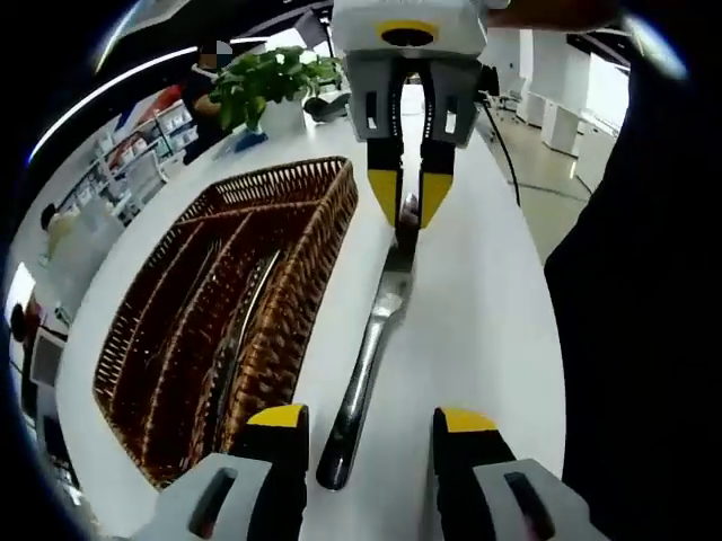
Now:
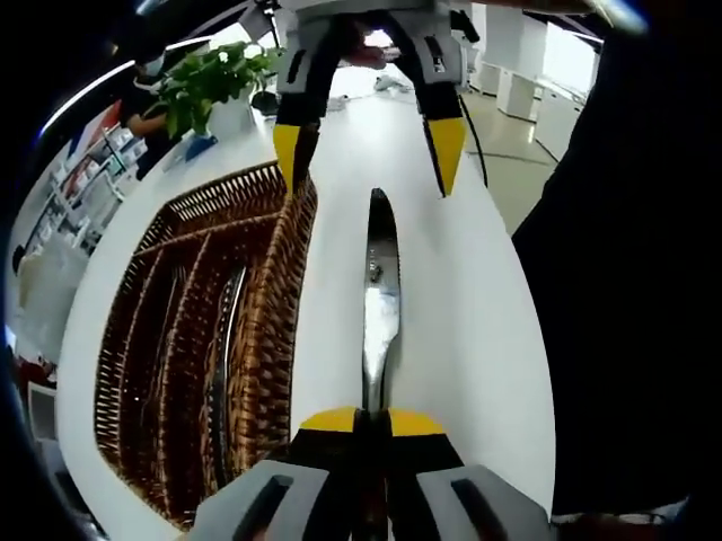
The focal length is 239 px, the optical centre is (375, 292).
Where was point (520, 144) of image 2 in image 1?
[561, 179]
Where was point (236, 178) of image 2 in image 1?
[283, 170]
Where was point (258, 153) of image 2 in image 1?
[306, 152]
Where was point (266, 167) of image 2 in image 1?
[313, 163]
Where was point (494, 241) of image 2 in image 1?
[522, 256]
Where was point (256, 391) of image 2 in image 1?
[266, 351]
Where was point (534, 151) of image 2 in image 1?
[574, 187]
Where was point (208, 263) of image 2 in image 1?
[245, 238]
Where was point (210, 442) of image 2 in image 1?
[207, 406]
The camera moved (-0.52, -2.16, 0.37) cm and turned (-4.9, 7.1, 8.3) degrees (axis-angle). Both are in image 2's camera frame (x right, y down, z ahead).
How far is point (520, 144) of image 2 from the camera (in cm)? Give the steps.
Match in image 1: (561, 179)
Lens distortion: too large to triangulate
Depth ≈ 165.1 cm
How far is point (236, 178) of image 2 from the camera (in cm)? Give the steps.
Match in image 1: (283, 170)
Lens distortion: too large to triangulate
Depth ≈ 22.7 cm
